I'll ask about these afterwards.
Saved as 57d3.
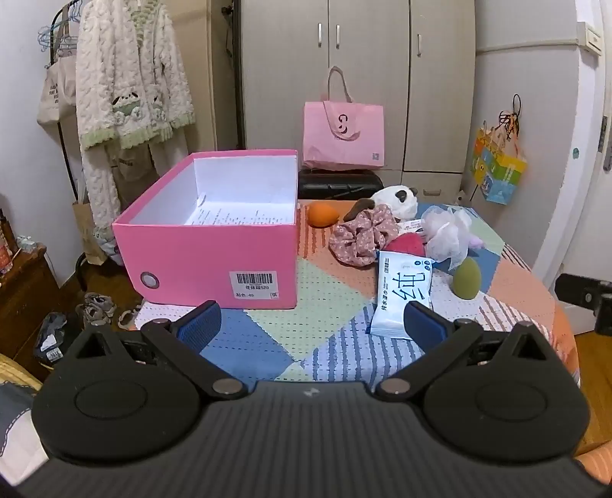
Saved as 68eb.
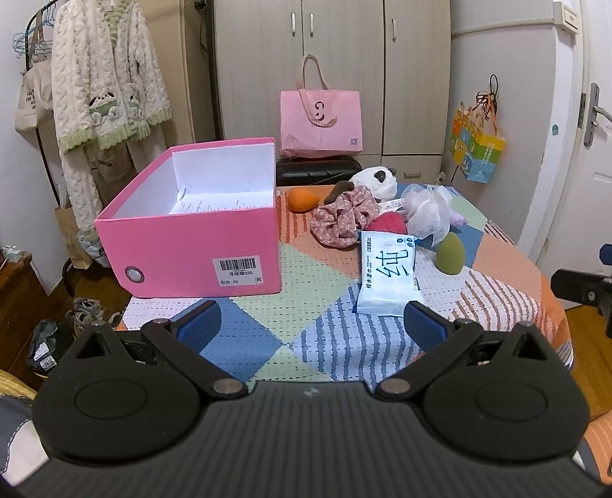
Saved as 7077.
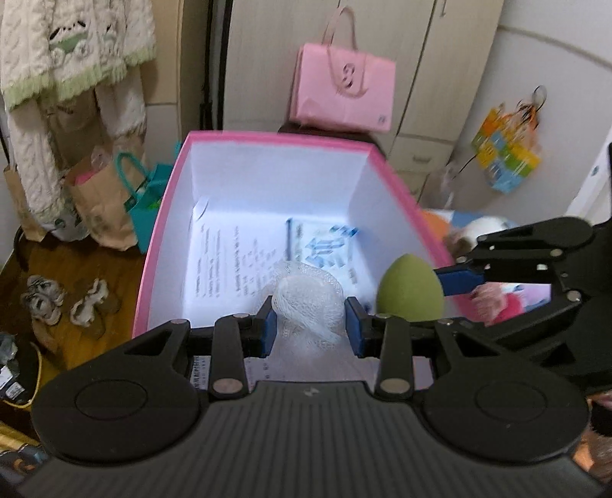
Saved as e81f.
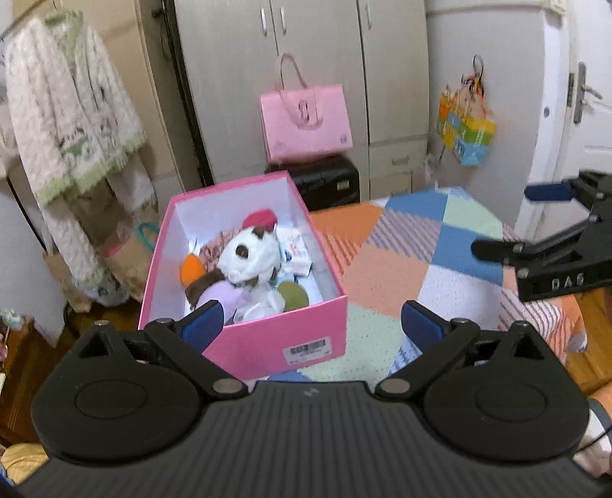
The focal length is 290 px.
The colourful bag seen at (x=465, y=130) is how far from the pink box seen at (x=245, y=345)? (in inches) 39.9
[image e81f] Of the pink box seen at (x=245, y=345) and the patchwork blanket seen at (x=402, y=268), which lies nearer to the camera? pink box
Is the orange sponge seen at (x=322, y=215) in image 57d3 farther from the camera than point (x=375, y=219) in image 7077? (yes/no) yes
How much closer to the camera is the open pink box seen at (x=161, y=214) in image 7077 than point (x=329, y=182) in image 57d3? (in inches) 34.9
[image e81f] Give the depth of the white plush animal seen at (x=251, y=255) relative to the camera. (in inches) 13.9
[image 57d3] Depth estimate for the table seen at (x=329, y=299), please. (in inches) 13.2
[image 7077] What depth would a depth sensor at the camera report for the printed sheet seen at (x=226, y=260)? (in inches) 11.4
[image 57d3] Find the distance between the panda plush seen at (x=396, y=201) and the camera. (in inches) 17.1
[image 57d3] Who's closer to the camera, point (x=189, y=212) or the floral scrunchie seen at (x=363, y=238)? floral scrunchie seen at (x=363, y=238)
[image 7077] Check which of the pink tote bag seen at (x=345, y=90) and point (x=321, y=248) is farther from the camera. pink tote bag seen at (x=345, y=90)
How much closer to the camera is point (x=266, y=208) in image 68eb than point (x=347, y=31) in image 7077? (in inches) 19.3
